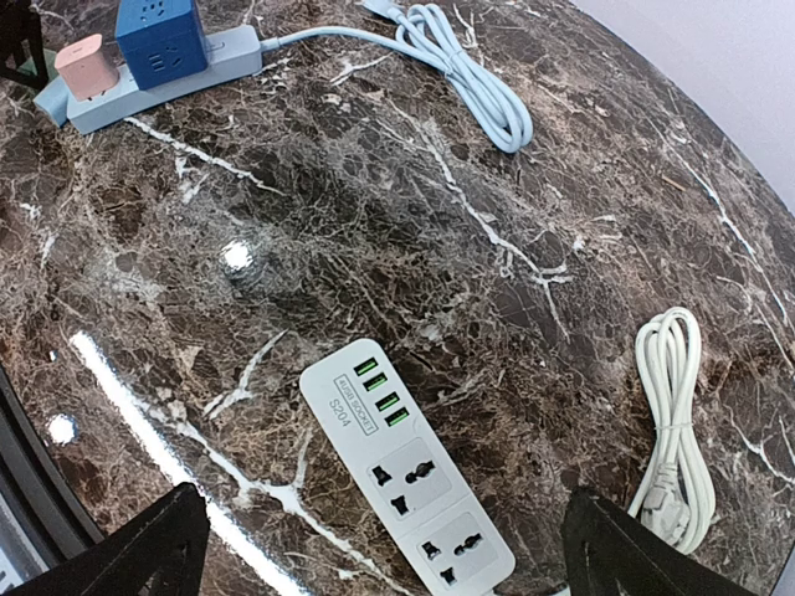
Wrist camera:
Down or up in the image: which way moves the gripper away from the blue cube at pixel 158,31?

down

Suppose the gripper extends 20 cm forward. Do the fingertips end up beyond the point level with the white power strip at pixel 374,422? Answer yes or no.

yes

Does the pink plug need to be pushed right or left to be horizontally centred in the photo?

right

